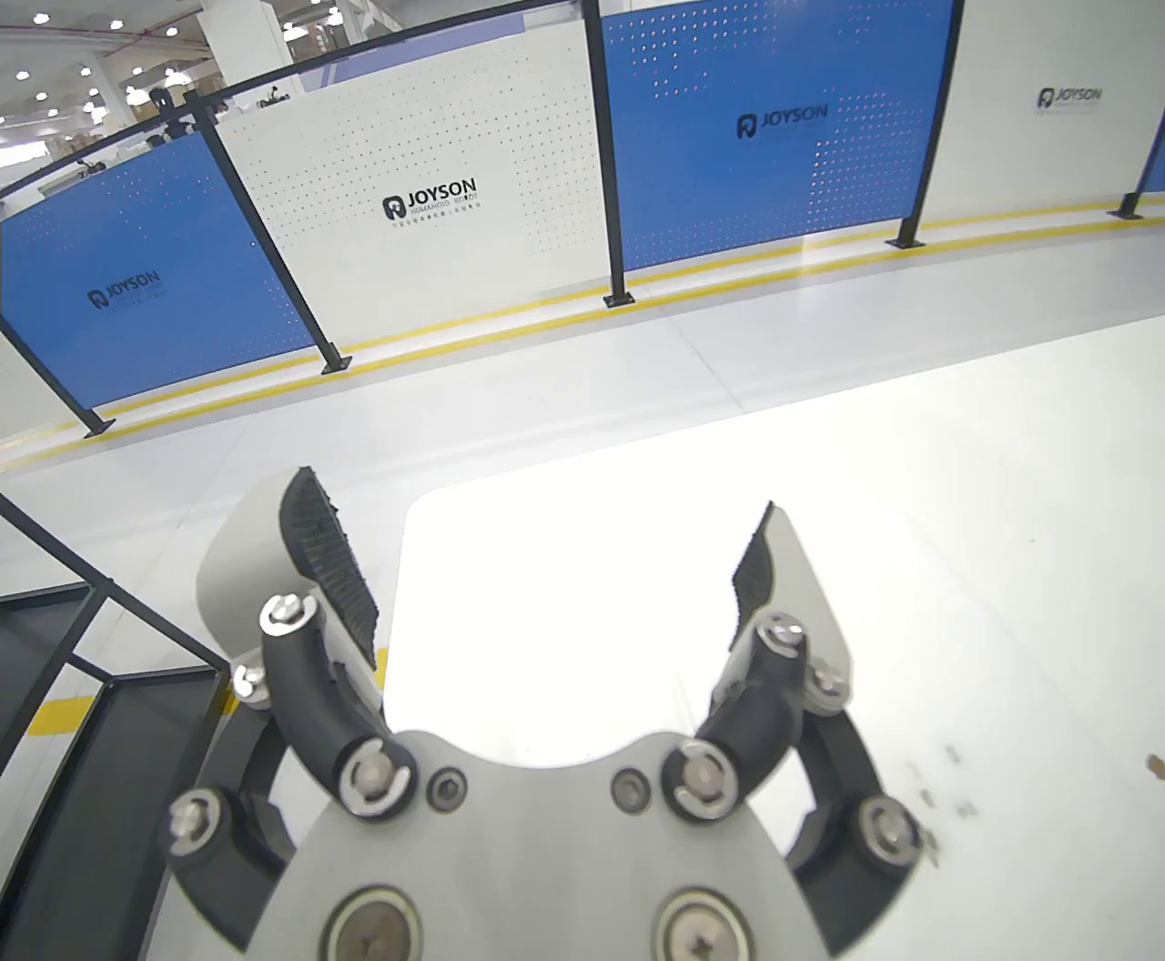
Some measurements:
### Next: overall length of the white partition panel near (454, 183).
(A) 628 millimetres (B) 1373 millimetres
B

